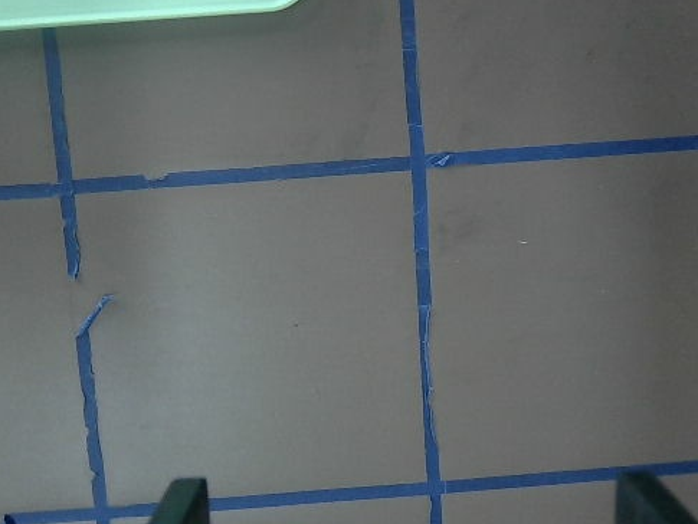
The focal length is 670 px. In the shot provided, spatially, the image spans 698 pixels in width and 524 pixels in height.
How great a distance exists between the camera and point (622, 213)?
0.469 metres

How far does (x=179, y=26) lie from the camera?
1.469ft

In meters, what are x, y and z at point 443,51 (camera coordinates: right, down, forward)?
(0.065, -0.144, 0.452)

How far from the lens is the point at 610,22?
17.75 inches

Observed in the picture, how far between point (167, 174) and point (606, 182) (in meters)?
0.306

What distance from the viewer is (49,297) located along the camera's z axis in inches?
18.53

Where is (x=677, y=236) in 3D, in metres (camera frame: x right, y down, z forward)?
(0.233, -0.018, 0.471)

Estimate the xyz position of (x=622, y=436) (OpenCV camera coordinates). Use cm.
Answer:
(20.1, 12.9, 49.1)

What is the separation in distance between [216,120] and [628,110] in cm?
28.4

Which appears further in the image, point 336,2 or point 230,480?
point 230,480

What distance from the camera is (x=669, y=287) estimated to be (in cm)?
47.6

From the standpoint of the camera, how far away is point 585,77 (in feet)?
1.495

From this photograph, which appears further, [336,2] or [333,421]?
[333,421]

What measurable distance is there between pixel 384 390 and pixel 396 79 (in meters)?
0.219

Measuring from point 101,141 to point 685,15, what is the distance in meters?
0.409

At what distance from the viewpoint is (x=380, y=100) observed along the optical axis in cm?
45.6

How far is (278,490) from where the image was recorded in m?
0.492

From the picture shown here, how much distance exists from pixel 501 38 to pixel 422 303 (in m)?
0.191

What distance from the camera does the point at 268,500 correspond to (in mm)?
493

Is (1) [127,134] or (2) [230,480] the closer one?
(1) [127,134]

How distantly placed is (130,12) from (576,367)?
395 mm
